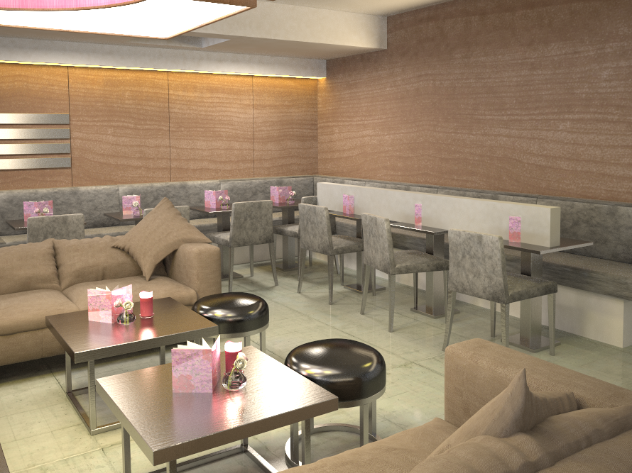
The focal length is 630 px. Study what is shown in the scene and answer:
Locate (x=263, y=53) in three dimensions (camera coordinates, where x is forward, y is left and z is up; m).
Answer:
(6.47, 0.55, 1.92)

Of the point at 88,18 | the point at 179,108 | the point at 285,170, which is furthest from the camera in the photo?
the point at 285,170

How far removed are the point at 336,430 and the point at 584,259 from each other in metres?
2.34

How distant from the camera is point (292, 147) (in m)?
7.21

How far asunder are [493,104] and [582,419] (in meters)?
4.03

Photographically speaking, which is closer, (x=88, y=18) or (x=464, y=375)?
(x=464, y=375)

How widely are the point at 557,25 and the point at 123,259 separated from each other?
353cm

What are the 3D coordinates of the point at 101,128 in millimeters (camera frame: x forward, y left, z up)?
(6025, 2075, 1043)

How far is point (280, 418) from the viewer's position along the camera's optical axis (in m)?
2.12

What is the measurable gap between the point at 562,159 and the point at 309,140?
3351 mm

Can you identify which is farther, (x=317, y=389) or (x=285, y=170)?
(x=285, y=170)

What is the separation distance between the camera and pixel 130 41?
565 centimetres

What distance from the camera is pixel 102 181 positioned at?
20.0 ft

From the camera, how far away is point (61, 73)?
5.76 m

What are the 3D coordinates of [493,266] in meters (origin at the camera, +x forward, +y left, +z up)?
(3.51, -0.99, -0.16)

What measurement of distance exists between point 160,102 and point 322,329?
3230mm

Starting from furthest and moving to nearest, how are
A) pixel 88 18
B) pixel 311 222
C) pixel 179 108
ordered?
1. pixel 179 108
2. pixel 311 222
3. pixel 88 18

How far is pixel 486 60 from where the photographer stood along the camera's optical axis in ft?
16.9

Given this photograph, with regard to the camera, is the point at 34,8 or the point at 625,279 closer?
the point at 34,8

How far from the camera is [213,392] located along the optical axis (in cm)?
230

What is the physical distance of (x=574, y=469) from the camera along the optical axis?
1345mm

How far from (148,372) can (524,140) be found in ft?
11.7

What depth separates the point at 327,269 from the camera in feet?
20.3
